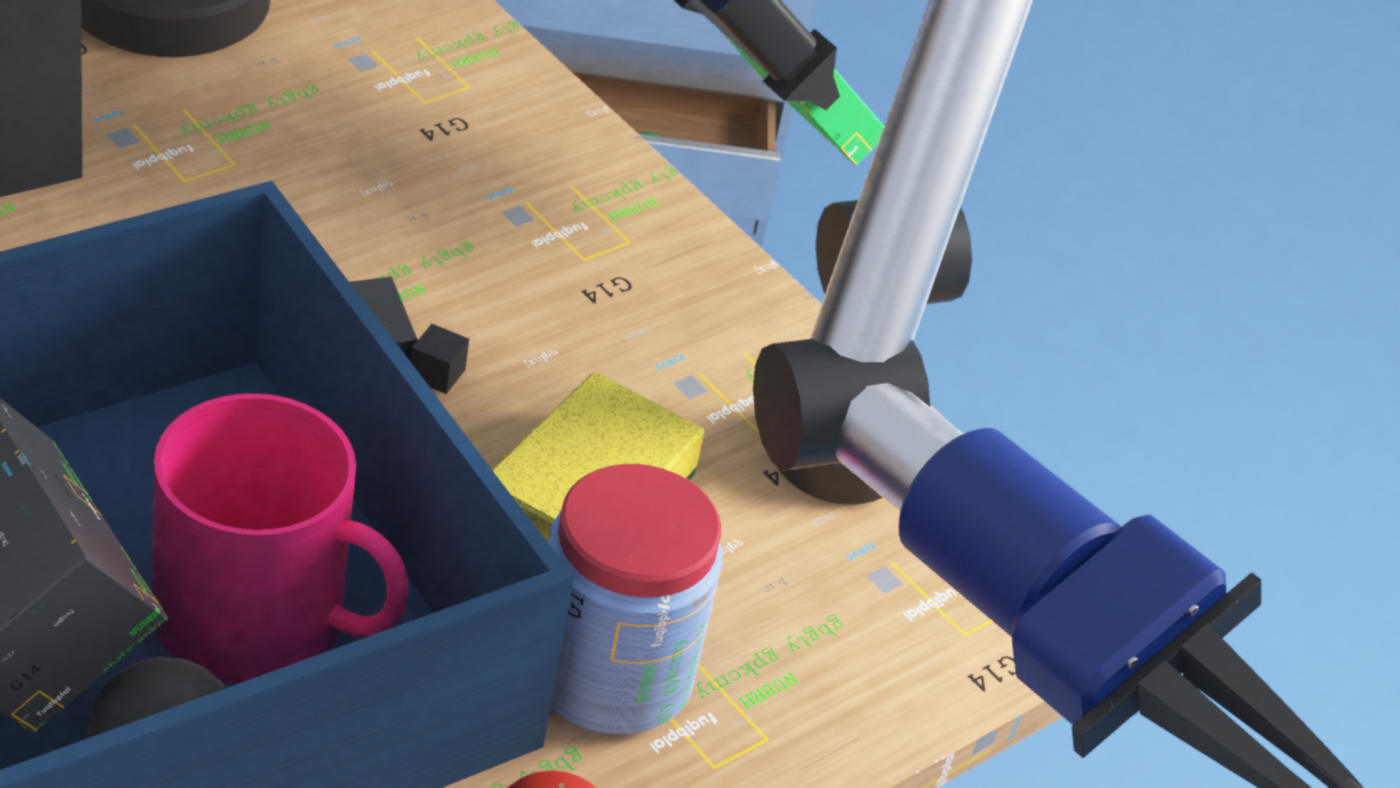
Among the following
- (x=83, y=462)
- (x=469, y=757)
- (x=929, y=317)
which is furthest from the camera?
(x=929, y=317)

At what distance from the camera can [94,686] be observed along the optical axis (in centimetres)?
122.0

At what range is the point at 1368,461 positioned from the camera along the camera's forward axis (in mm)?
2881

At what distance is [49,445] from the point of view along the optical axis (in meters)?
1.19

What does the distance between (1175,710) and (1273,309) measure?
2.11 metres

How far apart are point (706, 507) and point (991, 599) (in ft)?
0.63

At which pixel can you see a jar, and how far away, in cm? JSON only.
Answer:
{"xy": [634, 595], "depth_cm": 118.2}

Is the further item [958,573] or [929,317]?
[929,317]

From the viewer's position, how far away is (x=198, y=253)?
1319 millimetres

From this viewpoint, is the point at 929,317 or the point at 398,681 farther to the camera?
the point at 929,317

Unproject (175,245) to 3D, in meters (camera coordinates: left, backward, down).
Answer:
(0.263, -1.306, -0.074)

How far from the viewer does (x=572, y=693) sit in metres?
1.23

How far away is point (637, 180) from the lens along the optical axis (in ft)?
5.13

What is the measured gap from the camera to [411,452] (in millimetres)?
1253

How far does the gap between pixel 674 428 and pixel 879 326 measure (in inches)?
10.08

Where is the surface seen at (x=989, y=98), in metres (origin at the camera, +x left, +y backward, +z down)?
(-0.126, -1.135, -0.129)

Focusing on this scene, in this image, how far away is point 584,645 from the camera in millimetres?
1208

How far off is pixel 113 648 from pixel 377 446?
207 millimetres

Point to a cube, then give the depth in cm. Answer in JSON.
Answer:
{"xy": [440, 357], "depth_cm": 139.1}
